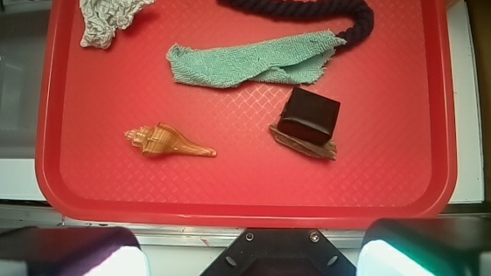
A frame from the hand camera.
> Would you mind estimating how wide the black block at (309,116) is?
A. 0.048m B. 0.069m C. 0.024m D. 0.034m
A
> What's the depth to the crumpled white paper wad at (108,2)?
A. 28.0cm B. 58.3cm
A
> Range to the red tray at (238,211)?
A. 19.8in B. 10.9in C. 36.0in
B
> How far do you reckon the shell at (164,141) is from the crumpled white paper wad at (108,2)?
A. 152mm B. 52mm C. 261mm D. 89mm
A
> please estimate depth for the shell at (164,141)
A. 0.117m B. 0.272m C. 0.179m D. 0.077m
B
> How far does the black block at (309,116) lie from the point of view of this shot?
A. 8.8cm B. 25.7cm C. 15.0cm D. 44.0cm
B
